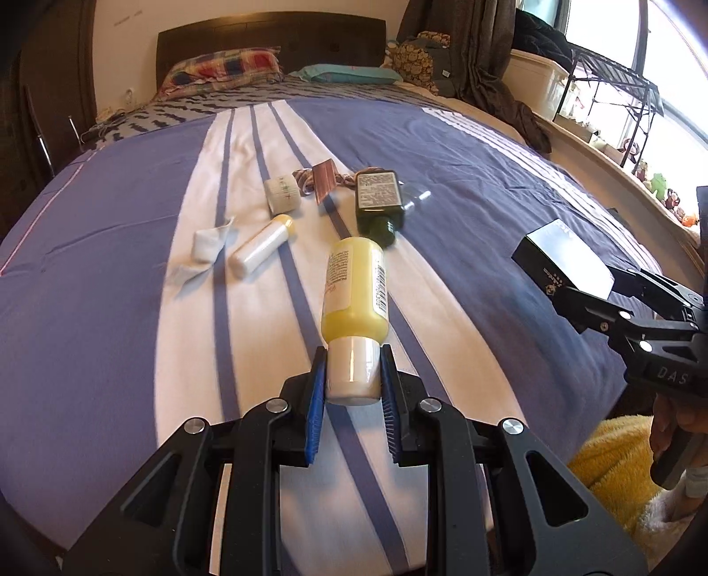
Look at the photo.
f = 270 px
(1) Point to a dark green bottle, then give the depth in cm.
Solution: (x=379, y=202), 21.5 cm
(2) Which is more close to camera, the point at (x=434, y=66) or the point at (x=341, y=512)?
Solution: The point at (x=341, y=512) is closest.
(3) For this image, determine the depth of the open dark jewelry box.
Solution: I can't find the open dark jewelry box in this picture.
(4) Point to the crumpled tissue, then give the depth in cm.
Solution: (x=208, y=244), 18.5 cm
